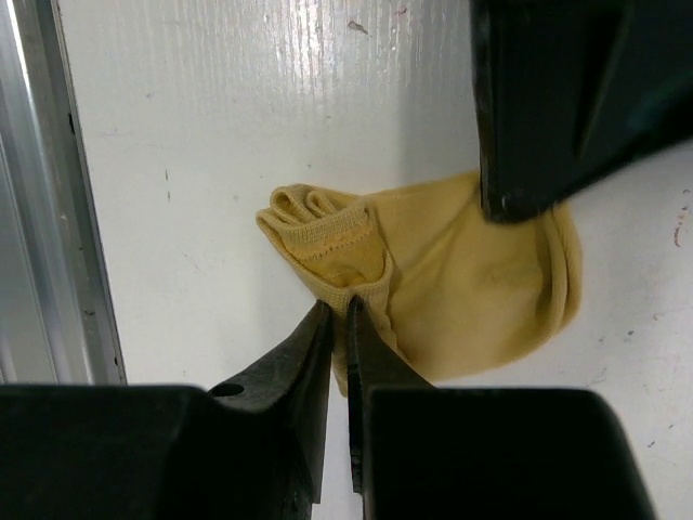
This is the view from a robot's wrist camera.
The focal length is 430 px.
Is the yellow fabric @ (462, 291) on the gripper's right or left side? Use a full sentence.
To center on the yellow fabric, the arm must translate right.
